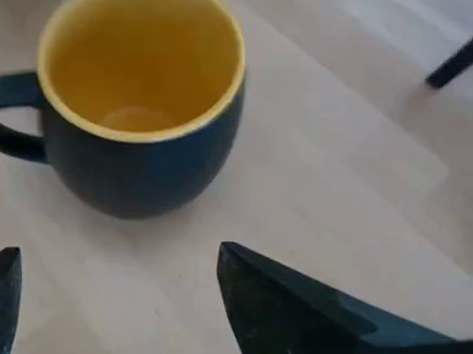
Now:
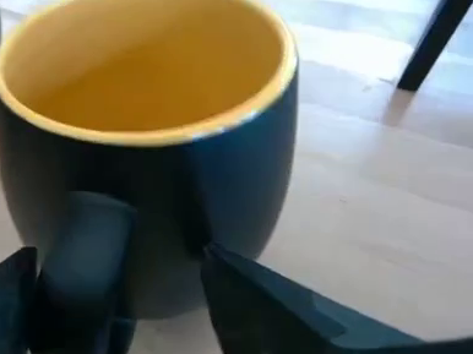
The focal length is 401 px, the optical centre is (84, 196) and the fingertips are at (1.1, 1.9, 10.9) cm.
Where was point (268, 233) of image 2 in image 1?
[205, 185]
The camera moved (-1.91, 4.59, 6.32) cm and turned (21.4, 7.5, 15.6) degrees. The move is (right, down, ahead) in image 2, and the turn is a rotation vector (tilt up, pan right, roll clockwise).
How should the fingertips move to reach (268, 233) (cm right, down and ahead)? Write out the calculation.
Match in image 1: (205, 185)
Lens distortion: small
Without the rotation = (205, 185) rotated by (-21.4, -7.5, -15.6) degrees = (167, 310)
Shift in x = 167 - 268 = -101 px
Pixels from centre = 167 - 84 = 83 px
Depth = (focal length · move right - pixels from centre · move ahead) / shift = (401 · (-1.91) - 83 · 6.32) / (-101) = (-765.91 - 524.56) / (-101) = -1290.47 / (-101) = 12.8 cm
Right of the camera = (x - centre x) · depth / focal length = (268 - 84) · 12.8 / 401 = 5.9 cm
Down from the camera = (y - centre y) · depth / focal length = (233 - 196) · 12.8 / 401 = 1.2 cm
Offset = (right, down, depth) - fingertips = (5.9, 1.2, 12.8) - (1.1, 1.9, 10.9) = (4.8, -0.7, 1.9) cm
Between the fingers? no
